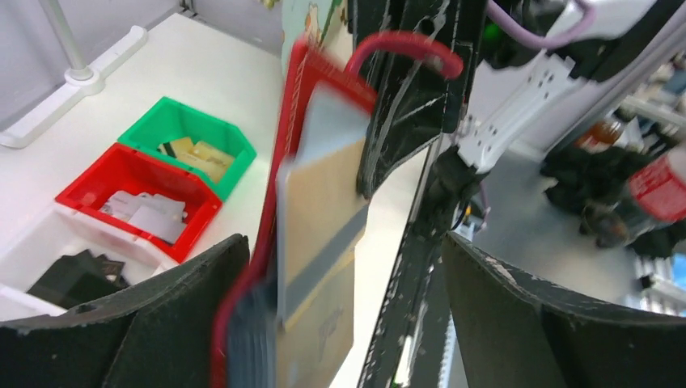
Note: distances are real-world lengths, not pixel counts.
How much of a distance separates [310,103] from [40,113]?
73.0 cm

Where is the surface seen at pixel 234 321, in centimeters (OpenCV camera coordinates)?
(-3.7, 4.1, 11.4)

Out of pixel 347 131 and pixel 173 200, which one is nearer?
pixel 347 131

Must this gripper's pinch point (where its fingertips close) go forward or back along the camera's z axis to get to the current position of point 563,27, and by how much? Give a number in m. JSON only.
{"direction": "forward", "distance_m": 0.178}

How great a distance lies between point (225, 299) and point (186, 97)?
0.71 metres

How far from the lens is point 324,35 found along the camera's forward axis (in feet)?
1.61

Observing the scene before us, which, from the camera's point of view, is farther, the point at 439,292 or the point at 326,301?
the point at 439,292

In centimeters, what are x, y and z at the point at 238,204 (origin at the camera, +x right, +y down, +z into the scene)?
(-19.3, 1.7, 61.0)

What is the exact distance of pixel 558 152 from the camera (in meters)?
0.84

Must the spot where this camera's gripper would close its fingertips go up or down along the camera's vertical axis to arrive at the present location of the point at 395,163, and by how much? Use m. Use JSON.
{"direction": "up", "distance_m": 0.035}

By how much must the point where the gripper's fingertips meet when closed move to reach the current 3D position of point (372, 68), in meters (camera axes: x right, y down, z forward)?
(0.013, -0.078, 0.014)

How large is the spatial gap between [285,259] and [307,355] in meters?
0.06

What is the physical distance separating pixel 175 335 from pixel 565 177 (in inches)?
34.56

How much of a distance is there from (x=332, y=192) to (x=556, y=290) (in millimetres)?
74

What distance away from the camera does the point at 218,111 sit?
71.4cm

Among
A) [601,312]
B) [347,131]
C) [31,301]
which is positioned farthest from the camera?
[31,301]

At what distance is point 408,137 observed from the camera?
19.0 centimetres

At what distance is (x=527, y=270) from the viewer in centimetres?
67.7

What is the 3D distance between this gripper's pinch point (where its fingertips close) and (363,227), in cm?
2.5

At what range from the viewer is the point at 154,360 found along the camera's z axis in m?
0.08

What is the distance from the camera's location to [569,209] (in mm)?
778

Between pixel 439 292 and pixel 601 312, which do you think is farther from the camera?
pixel 439 292

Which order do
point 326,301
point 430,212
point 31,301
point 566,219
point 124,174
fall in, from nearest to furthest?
point 326,301 < point 31,301 < point 124,174 < point 430,212 < point 566,219

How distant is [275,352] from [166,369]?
0.142ft

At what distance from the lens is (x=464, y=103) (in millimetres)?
200

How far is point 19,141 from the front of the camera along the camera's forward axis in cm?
56.6

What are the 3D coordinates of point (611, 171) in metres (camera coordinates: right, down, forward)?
(0.591, -0.052, 0.777)
